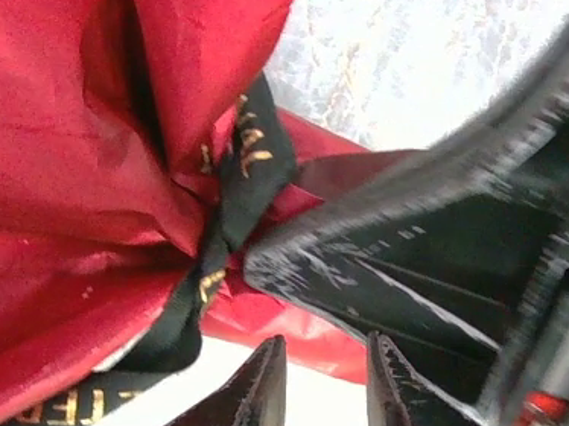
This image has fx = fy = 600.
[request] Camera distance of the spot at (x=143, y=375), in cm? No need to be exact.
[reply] 16 centimeters
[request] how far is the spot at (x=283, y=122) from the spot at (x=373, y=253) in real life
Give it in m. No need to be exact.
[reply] 0.06 meters
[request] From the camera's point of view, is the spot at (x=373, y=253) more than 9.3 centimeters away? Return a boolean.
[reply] true
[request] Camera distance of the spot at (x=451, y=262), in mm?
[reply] 143 millimeters
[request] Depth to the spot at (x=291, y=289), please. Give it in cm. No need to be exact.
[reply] 17 centimeters
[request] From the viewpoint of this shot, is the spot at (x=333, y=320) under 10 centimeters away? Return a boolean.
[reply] false
